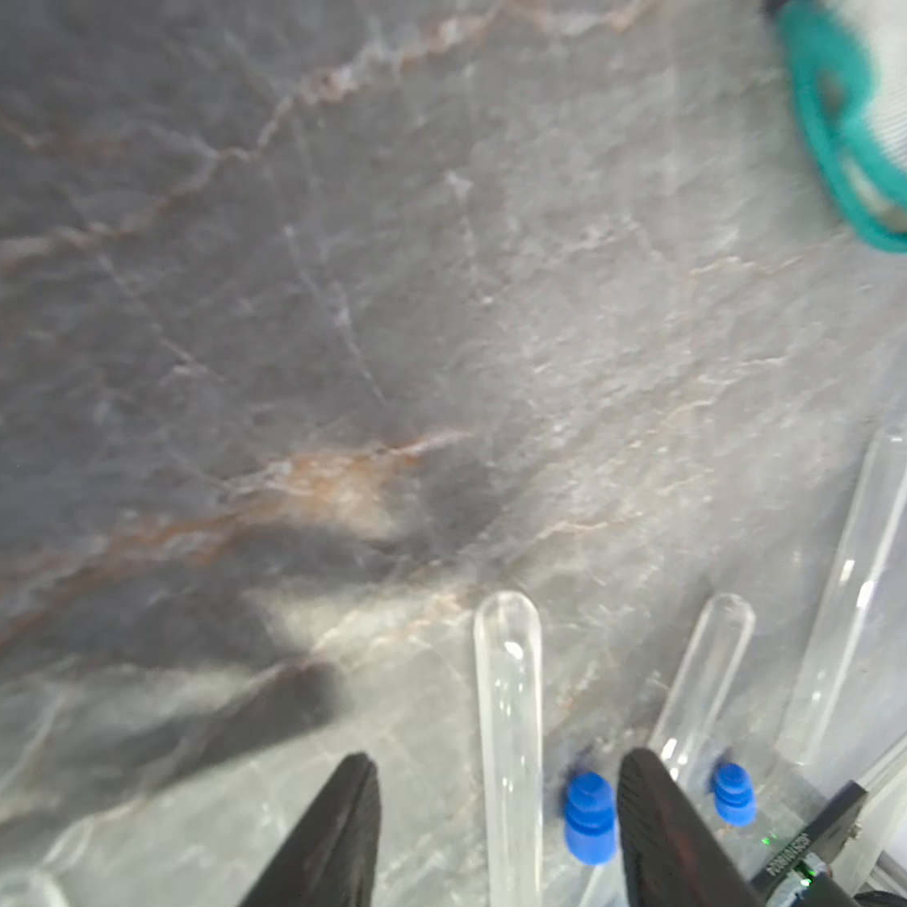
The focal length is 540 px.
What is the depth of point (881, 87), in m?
0.104
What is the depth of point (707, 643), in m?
0.173
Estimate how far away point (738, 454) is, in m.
0.146
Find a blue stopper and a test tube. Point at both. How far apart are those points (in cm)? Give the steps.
Blue stopper: pixel (591, 798), depth ≈ 16.0 cm
Test tube: pixel (893, 458), depth ≈ 18.5 cm
Offset in the image plane ≈ 14.3 cm
Depth offset = 18.5 - 16.0 = 2.5 cm
Distance = √(offset in the image plane² + depth offset²) = √(14.3² + 2.5²) = 14.5 cm
